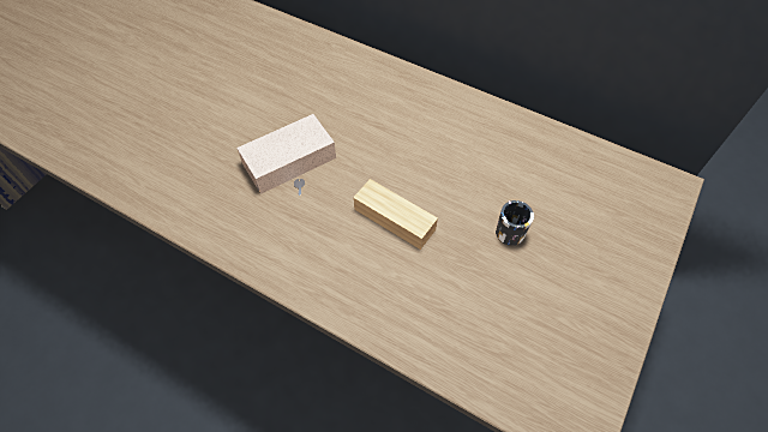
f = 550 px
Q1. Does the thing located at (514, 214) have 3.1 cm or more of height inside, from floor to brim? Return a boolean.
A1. True

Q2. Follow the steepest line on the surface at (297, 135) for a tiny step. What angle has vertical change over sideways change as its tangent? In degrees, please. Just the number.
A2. 0

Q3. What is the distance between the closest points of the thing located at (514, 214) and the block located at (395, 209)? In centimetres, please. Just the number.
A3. 11.3

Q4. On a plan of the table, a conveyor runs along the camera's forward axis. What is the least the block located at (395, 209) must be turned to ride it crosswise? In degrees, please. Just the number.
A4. 35

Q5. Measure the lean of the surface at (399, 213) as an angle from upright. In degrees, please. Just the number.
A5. 90

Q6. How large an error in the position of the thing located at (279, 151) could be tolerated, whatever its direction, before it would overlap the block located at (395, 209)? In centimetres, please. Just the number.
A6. 11.1

